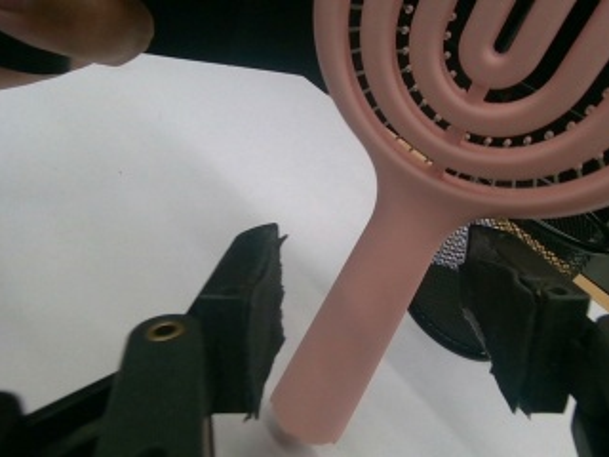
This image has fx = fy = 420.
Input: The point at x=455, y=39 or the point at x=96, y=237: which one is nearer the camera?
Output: The point at x=455, y=39
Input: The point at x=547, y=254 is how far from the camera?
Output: ~8.1 inches
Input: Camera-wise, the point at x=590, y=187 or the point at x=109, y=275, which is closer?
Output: The point at x=590, y=187
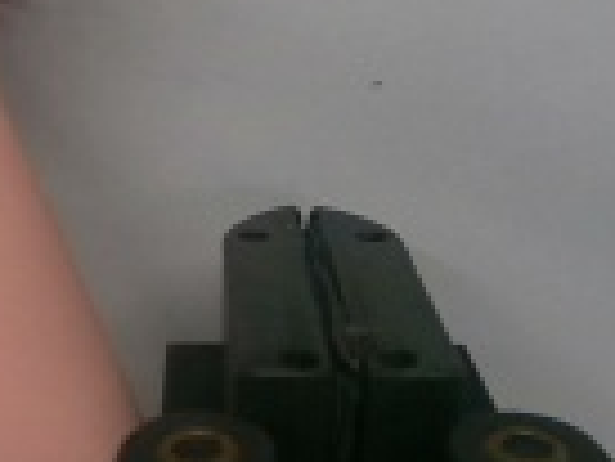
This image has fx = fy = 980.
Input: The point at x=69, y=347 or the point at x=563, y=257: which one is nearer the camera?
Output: The point at x=69, y=347
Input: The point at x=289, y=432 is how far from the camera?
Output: ~2.9 inches
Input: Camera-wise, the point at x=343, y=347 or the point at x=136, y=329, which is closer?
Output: The point at x=343, y=347
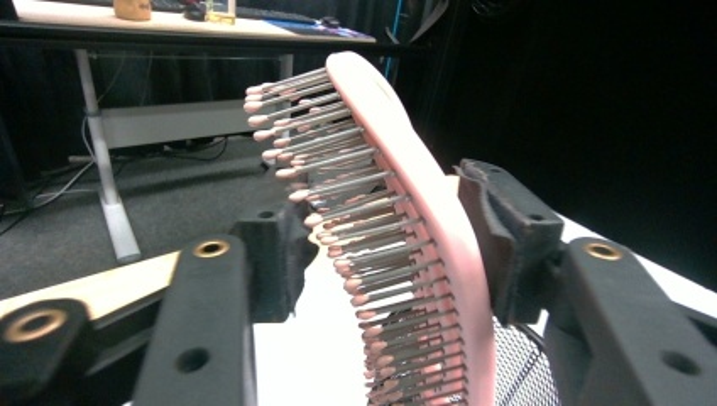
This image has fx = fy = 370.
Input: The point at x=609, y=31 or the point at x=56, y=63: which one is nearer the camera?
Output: The point at x=609, y=31
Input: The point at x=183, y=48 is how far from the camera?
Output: ~34.2 inches
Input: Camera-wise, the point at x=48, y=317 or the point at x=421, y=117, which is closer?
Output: The point at x=48, y=317
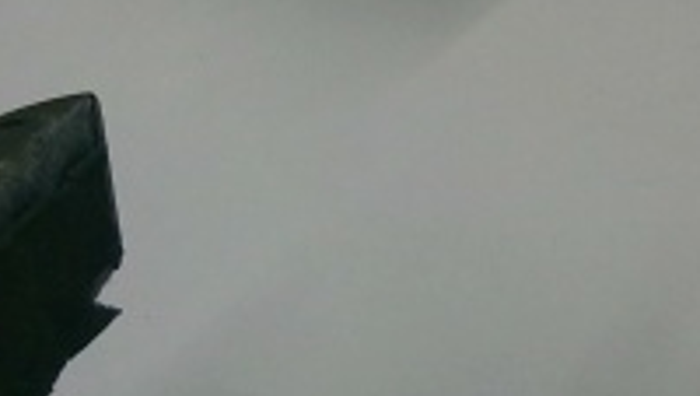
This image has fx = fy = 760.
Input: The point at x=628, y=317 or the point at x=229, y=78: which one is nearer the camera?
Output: The point at x=628, y=317
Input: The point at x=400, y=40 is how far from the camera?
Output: ~10.2 inches
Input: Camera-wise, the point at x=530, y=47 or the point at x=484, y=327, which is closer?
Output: The point at x=484, y=327
